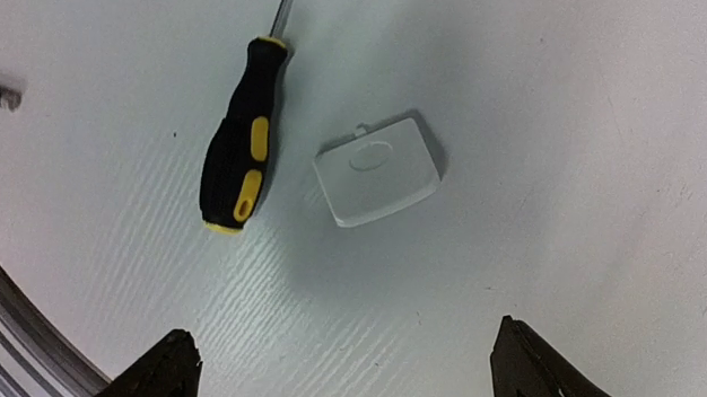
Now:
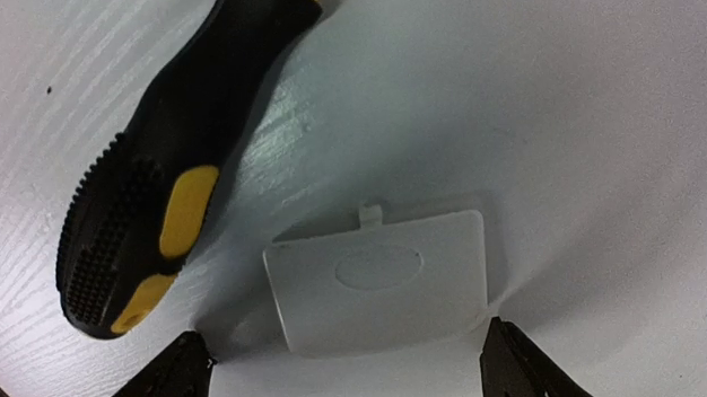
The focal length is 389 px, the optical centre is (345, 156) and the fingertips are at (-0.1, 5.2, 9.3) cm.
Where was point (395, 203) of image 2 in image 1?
[370, 124]
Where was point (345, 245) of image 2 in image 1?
[351, 148]
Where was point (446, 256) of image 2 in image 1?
[404, 143]
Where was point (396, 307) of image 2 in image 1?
[390, 178]
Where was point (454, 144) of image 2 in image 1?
[382, 90]
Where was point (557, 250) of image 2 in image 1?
[465, 124]
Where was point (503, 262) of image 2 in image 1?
[435, 139]
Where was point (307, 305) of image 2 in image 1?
[341, 188]
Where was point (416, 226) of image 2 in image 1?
[383, 131]
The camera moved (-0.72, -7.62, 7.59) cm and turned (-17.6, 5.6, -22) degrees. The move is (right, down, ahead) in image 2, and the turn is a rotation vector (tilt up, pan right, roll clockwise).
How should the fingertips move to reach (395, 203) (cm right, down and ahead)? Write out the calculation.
Same point in image 1: (370, 124)
Lens distortion: small
With the camera's turn undone = (370, 124) rotated by (17.6, -5.6, 22) degrees = (368, 5)
Shift in y = 5 - 203 = -198 px
Pixels from centre = 5 - 156 = -151 px
Depth = (focal length * move down - pixels from centre * move ahead) / shift = (389 * (-7.62) - (-151) * 7.59) / (-198) = (-2964.18 - (-1146.09)) / (-198) = -1818.09 / (-198) = 9.2 cm
Right of the camera = (x - centre x) * depth / focal length = (395 - 345) * 9.2 / 389 = 1.2 cm
Down from the camera = (y - centre y) * depth / focal length = (203 - 156) * 9.2 / 389 = 1.1 cm
Offset = (right, down, depth) - fingertips = (1.2, 1.1, 9.2) - (-0.1, 5.2, 9.3) = (1.3, -4.1, -0.1) cm
Between the fingers? no
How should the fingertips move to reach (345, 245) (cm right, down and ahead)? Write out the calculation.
Same point in image 1: (351, 148)
Lens distortion: small
With the camera's turn undone = (351, 148) rotated by (17.6, -5.6, 22) degrees = (339, 22)
Shift in y = 22 - 245 = -223 px
Pixels from centre = 22 - 156 = -134 px
Depth = (focal length * move down - pixels from centre * move ahead) / shift = (389 * (-7.62) - (-134) * 7.59) / (-223) = (-2964.18 - (-1017.06)) / (-223) = -1947.12 / (-223) = 8.7 cm
Right of the camera = (x - centre x) * depth / focal length = (345 - 345) * 8.7 / 389 = 0.0 cm
Down from the camera = (y - centre y) * depth / focal length = (245 - 156) * 8.7 / 389 = 2.0 cm
Offset = (right, down, depth) - fingertips = (0.0, 2.0, 8.7) - (-0.1, 5.2, 9.3) = (0.1, -3.2, -0.6) cm
Between the fingers? no
